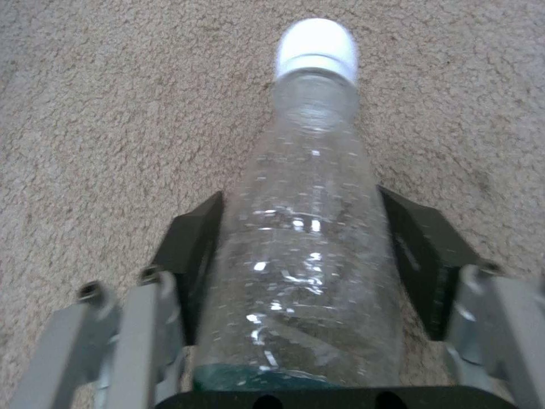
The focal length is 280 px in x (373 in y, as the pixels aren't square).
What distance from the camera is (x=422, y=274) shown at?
9.3 centimetres

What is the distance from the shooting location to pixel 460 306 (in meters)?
0.083

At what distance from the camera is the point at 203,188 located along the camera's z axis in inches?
6.35

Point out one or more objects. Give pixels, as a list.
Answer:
- bottle [310, 226]
